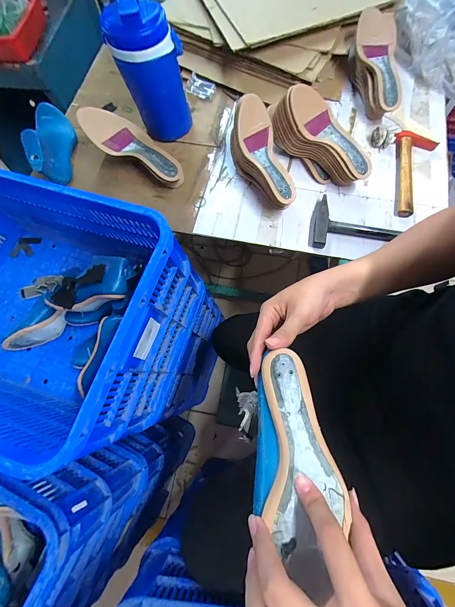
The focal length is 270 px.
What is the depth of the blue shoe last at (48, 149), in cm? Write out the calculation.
Edge pixels: (48, 103), (49, 181)
Actual span ≈ 18.7 cm
Apparent span = √((49 - 48)² + (181 - 103)²) = 78 px
Depth = focal length × actual span / apparent span = 270 × 18.7 / 78 = 64.7 cm
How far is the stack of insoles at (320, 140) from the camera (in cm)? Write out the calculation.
Edge pixels: (282, 97), (364, 179)
Actual span ≈ 25.5 cm
Apparent span = √((364 - 282)² + (179 - 97)²) = 116 px
Depth = focal length × actual span / apparent span = 270 × 25.5 / 116 = 59.4 cm
